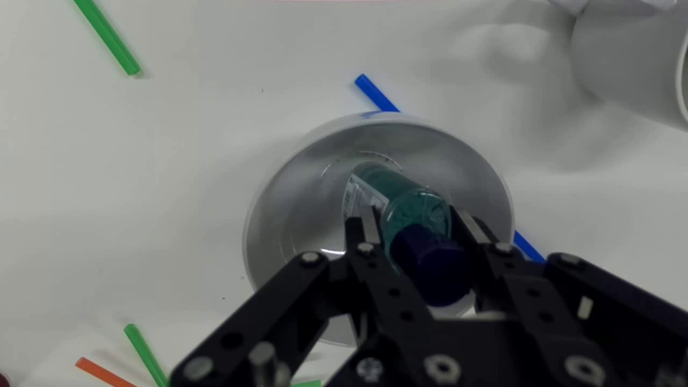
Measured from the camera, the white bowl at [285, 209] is 25 cm away.
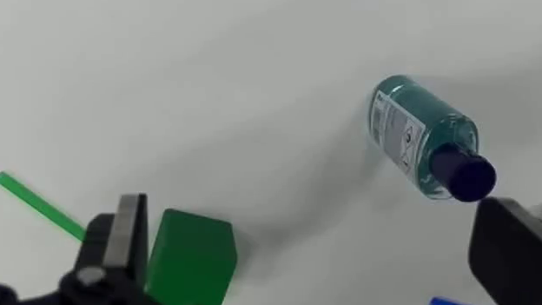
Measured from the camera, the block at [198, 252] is 38 cm away.
